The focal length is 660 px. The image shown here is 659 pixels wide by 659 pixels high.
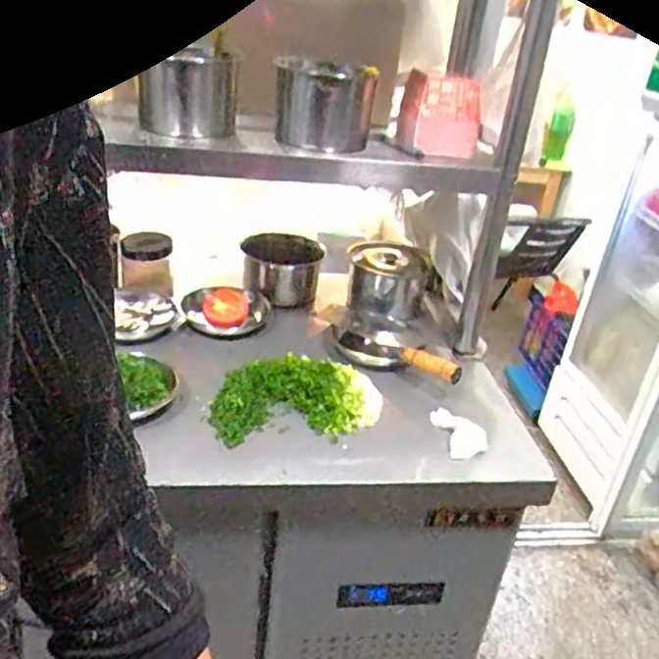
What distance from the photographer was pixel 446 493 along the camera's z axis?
80.4 cm

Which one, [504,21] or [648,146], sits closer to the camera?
[504,21]

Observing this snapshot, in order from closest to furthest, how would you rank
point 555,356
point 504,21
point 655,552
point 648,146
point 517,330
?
1. point 504,21
2. point 655,552
3. point 648,146
4. point 555,356
5. point 517,330

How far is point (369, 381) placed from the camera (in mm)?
930

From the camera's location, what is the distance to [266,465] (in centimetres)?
78.6

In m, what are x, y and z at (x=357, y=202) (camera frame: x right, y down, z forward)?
(0.069, -0.312, 1.625)

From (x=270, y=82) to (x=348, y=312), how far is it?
0.38m

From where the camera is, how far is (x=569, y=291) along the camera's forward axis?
249.4cm

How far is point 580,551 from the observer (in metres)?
1.73

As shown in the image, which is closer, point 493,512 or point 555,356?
point 493,512

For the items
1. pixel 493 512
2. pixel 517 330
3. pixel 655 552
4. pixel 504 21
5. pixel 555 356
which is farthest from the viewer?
pixel 517 330

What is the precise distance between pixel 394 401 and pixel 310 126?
15.80 inches

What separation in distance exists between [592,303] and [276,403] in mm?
1671

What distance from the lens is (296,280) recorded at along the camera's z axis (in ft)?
3.74

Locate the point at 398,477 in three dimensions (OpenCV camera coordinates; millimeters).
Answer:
(84, 180, 807)

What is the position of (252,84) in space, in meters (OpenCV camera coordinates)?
(-0.111, -0.353, 0.952)

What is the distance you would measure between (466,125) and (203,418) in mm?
559

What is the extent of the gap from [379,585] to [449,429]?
23.2 centimetres

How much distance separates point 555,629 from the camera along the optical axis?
1.53m

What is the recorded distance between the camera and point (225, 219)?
1.70m

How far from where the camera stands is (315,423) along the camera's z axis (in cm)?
84.0

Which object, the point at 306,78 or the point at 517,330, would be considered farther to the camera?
the point at 517,330

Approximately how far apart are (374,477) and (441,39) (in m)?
0.77
